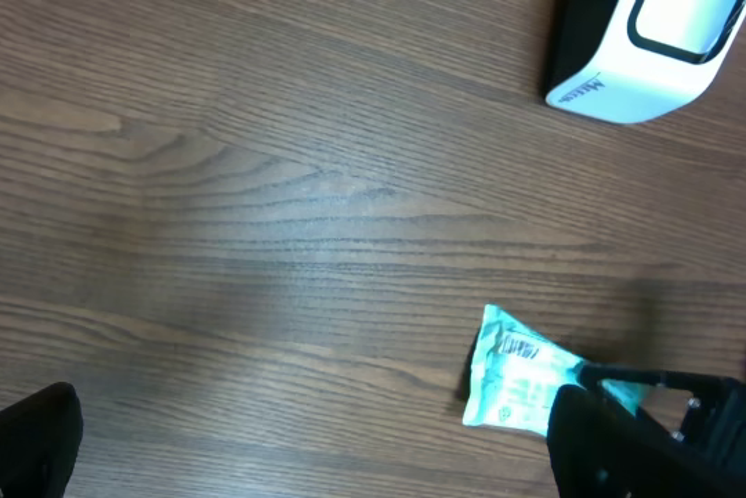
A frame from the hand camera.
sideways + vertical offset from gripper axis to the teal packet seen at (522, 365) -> 15.7 centimeters to the right and 14.8 centimeters down.
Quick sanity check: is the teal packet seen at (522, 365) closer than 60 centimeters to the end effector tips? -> Yes.
